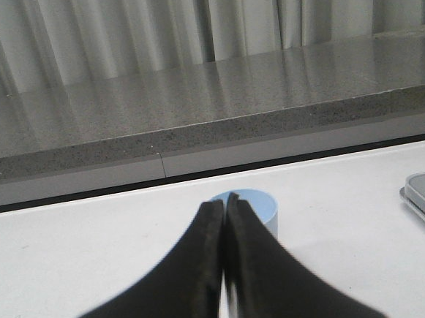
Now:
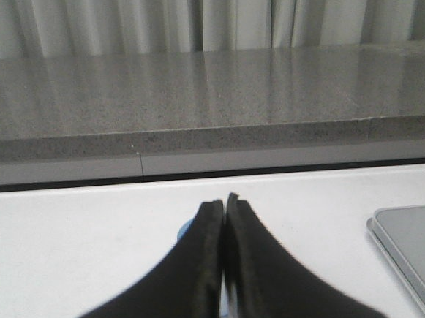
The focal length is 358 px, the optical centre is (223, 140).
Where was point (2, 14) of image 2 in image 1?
[22, 49]
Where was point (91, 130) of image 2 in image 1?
[111, 135]
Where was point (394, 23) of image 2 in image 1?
[405, 9]
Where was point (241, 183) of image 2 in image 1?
[264, 173]
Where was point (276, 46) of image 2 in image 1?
[287, 47]
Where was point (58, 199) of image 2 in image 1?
[84, 206]
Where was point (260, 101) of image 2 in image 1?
[275, 91]
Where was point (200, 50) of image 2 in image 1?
[212, 60]
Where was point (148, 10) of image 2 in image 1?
[158, 28]
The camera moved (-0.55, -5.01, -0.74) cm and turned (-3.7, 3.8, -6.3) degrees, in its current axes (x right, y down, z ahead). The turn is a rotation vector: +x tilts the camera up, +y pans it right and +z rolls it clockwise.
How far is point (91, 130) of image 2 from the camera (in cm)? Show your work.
In image 1: (111, 135)
Lens distortion: small
With the camera's turn undone = (111, 135) rotated by (3.7, -3.8, 6.3) degrees = (86, 98)
Parallax in y = 98 - 130 = -32 px
Pixels from centre = 98 - 140 = -42 px
Depth = (focal length * move down - pixels from centre * move ahead) / parallax = (358 * (-5.01) - (-42) * (-0.74)) / (-32) = (-1793.58 - 31.08) / (-32) = -1824.66 / (-32) = 57.0 cm
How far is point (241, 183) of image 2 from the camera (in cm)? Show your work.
In image 1: (264, 173)
Lens distortion: small
With the camera's turn undone = (264, 173) rotated by (3.7, -3.8, 6.3) degrees = (237, 153)
Parallax in y = 153 - 183 = -30 px
Pixels from centre = 153 - 140 = 13 px
Depth = (focal length * move down - pixels from centre * move ahead) / parallax = (358 * (-5.01) - 13 * (-0.74)) / (-30) = (-1793.58 - (-9.62)) / (-30) = -1783.96 / (-30) = 59.5 cm
